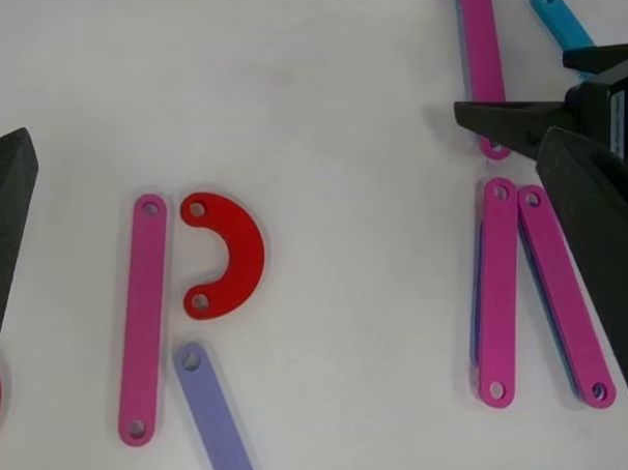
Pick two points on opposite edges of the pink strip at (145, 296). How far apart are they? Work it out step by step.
Physical size ~ 12.9 cm
Opposite edges: (135, 445), (153, 195)
Size in the image = sqrt((153 - 135)**2 + (445 - 195)**2) = 251 px
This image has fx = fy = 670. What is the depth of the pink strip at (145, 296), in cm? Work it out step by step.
Depth = focal length * physical size / size in the image = 670 * 12.9 / 251 = 34.4 cm
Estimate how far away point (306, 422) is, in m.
0.35
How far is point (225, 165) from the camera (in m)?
0.39
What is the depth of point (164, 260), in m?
0.36
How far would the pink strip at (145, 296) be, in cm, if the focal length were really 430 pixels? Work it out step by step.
Depth = focal length * physical size / size in the image = 430 * 12.9 / 251 = 22.1 cm
